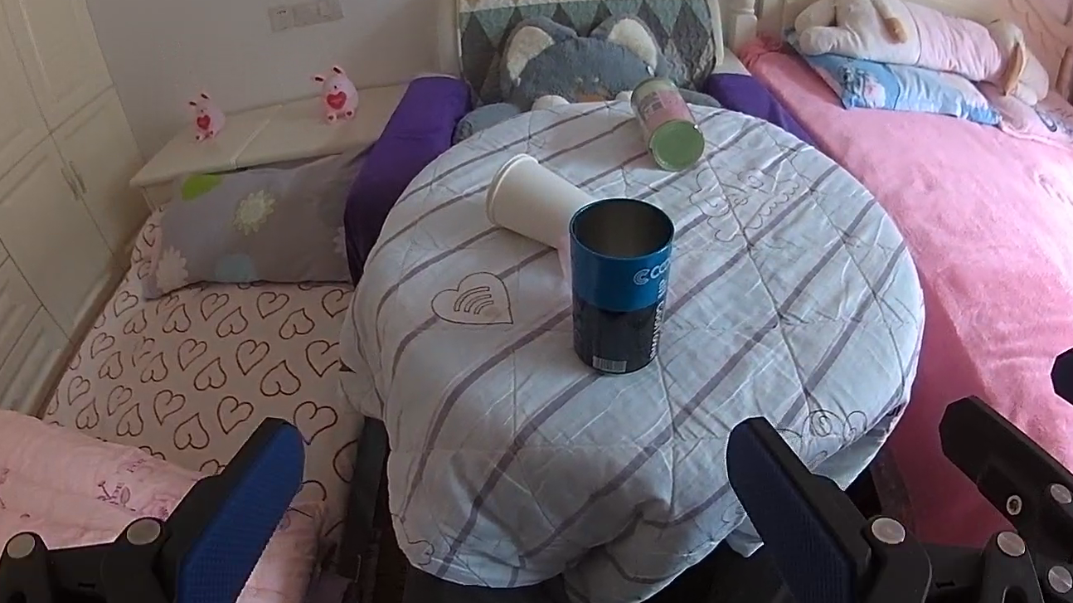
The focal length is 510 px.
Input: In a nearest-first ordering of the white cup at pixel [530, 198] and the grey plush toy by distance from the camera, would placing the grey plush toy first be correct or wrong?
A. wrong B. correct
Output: A.
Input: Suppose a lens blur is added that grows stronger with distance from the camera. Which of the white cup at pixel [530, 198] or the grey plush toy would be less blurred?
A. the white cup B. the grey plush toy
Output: A.
